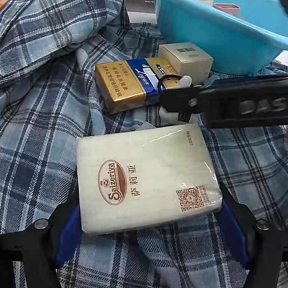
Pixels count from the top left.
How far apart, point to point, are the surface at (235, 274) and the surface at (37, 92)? Straight-line distance, the surface at (235, 274) to the surface at (37, 92): 23.5 centimeters.
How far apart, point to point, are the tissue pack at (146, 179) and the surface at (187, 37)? Straight-line distance, the tissue pack at (146, 179) to the surface at (187, 37): 21.9 centimeters.
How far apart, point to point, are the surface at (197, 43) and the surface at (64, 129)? Straight-line distance, the surface at (197, 43) to the surface at (64, 129): 20.4 centimeters.
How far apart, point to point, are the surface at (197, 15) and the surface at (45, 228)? Straight-line distance, the surface at (197, 15) to the surface at (45, 228): 22.3 centimeters.
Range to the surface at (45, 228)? Looking through the camera, the surface at (45, 228) is about 7.3 centimeters away.
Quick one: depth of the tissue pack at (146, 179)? The tissue pack at (146, 179) sits 10.2 centimeters from the camera.
